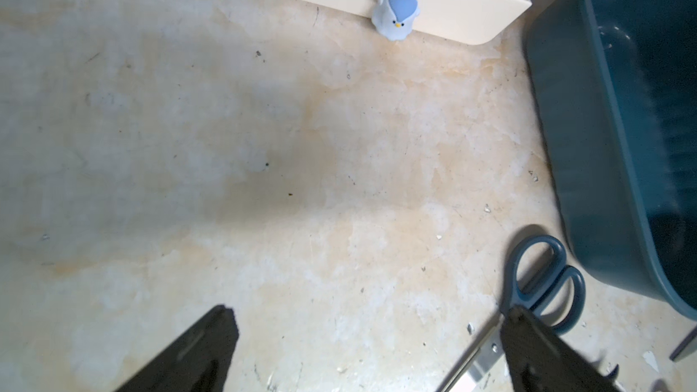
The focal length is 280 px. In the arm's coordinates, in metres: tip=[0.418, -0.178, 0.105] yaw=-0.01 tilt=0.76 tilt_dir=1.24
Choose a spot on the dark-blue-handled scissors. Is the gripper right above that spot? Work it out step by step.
Dark-blue-handled scissors: pixel (551, 278)
Going straight down, the gripper lands at: (335, 279)
Error right in the picture ≈ 0.156 m
Error up in the picture ≈ -0.005 m
Picture right, in the arm's axes = (cos(yaw), sin(yaw)) = (cos(-0.01), sin(-0.01)) = (1.000, -0.010)
Picture up, in the arm's axes = (-sin(yaw), cos(yaw)) = (0.010, 1.000)
Move = error right × picture right + error up × picture up = 0.156 × (1.000, -0.010) + (-0.005) × (0.010, 1.000) = (0.156, -0.007) m
Goal = tip + move = (0.418, -0.178) + (0.156, -0.007) = (0.574, -0.185) m
Length of the move = √(0.156² + (-0.007)²) = 0.156 m
Lined up (within 0.02 m)? 0.156 ≥ 0.02, so no
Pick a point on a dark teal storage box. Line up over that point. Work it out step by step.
Dark teal storage box: pixel (671, 194)
Going straight down, the gripper lands at: (335, 279)
Error right in the picture ≈ 0.308 m
Error up in the picture ≈ 0.056 m
Picture right, in the arm's axes = (cos(yaw), sin(yaw)) = (cos(-0.01), sin(-0.01)) = (1.000, -0.010)
Picture up, in the arm's axes = (-sin(yaw), cos(yaw)) = (0.010, 1.000)
Move = error right × picture right + error up × picture up = 0.308 × (1.000, -0.010) + 0.056 × (0.010, 1.000) = (0.309, 0.053) m
Goal = tip + move = (0.418, -0.178) + (0.309, 0.053) = (0.727, -0.125) m
Length of the move = √(0.309² + 0.053²) = 0.314 m
Lined up before moving (within 0.02 m)? 0.314 ≥ 0.02, so no
